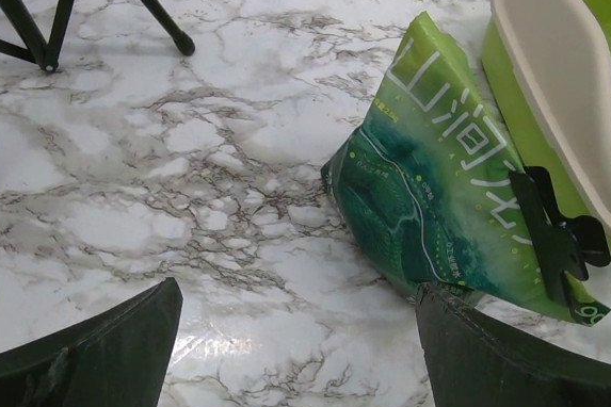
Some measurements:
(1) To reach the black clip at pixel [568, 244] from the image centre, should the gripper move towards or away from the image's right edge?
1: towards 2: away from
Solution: 1
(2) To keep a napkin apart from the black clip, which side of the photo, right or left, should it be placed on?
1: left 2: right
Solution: 1
